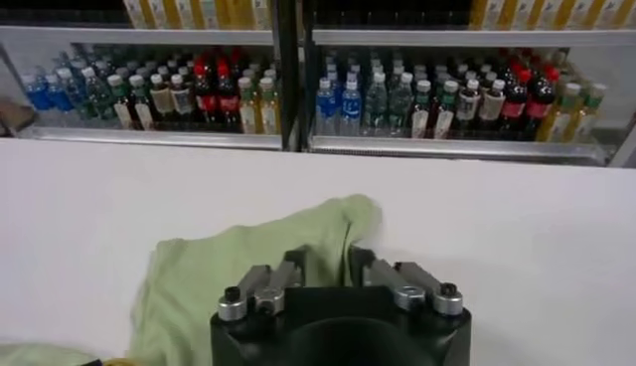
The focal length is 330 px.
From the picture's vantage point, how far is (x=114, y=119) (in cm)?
111.8

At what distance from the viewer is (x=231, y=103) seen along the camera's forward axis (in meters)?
1.059

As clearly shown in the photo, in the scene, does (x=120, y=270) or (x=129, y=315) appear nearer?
(x=129, y=315)

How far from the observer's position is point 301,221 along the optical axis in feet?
0.858

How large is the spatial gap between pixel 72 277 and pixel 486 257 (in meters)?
0.290

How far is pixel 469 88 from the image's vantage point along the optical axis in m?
0.962

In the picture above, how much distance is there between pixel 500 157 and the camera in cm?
102.5

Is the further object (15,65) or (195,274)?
(15,65)

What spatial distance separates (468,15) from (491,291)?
901 mm

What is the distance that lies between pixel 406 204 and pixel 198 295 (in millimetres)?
173

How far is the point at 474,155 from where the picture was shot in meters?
1.026

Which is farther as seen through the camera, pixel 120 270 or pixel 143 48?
pixel 143 48

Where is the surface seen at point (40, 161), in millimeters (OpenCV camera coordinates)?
(-281, -25, 325)

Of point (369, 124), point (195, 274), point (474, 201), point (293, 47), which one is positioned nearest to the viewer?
point (195, 274)

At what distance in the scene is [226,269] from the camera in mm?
228

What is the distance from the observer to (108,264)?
0.763 ft

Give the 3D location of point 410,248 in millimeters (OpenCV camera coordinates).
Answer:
(66, 45, 242)

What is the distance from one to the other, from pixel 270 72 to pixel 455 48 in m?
0.629

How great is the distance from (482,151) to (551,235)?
84.8 centimetres

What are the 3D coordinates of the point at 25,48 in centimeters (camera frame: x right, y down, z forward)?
(-102.8, -48.0, 113.6)

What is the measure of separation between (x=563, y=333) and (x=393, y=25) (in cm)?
88.1

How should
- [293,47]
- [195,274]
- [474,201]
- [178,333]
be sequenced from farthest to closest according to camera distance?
1. [293,47]
2. [474,201]
3. [195,274]
4. [178,333]

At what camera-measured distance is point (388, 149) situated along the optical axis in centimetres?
103.1
